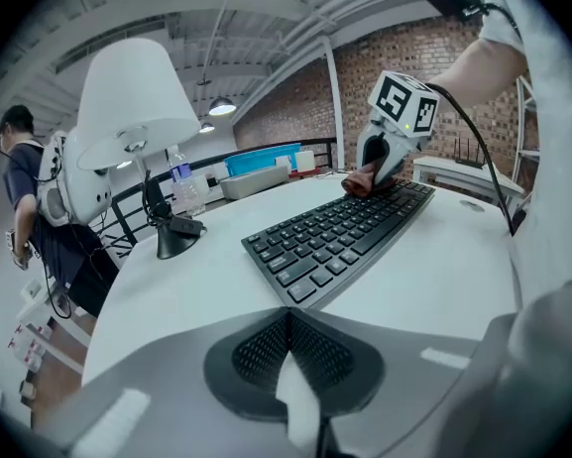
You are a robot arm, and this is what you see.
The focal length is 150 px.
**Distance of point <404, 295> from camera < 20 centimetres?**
yes

